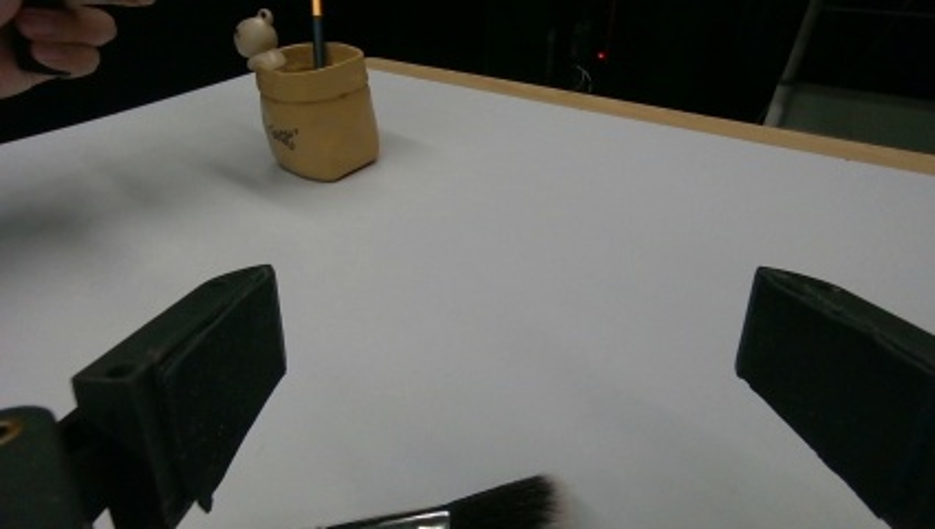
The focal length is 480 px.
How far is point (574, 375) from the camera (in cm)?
19.1
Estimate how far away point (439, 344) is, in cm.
20.8
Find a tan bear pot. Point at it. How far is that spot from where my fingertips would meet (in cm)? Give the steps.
Where the fingertips would meet: at (504, 292), depth ≈ 11.2 cm
Tan bear pot: at (320, 106), depth ≈ 30.9 cm
Ahead = object depth − fingertip depth = 30.9 − 11.2 = 19.7 cm
Right of the fingertips ≈ -10.3 cm
Down from the fingertips ≈ -10.8 cm
Distance = √(ahead² + right² + down²) = √(19.7² + (-10.3)² + (-10.8)²) = 24.7 cm
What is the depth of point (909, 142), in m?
1.287
